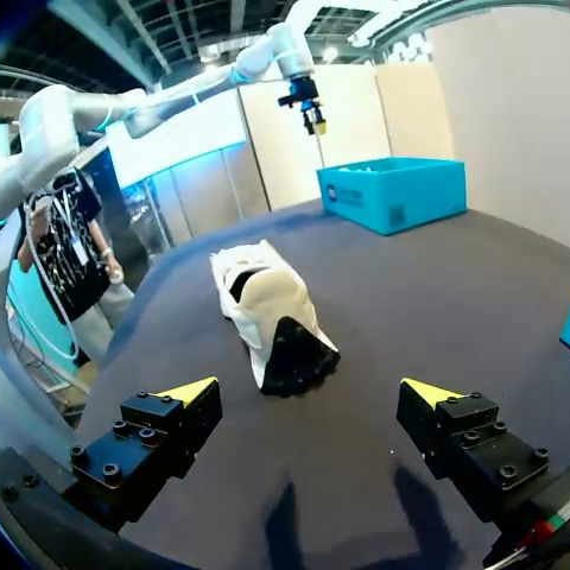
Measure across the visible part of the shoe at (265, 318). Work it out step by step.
Real size ≈ 7.4 cm
Endpoints: (239, 332), (308, 298)
Size in pixels = √((308 - 239)² + (332 - 298)²) = 77 px
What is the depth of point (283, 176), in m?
1.959
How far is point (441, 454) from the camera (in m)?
0.065
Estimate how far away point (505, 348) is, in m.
0.210
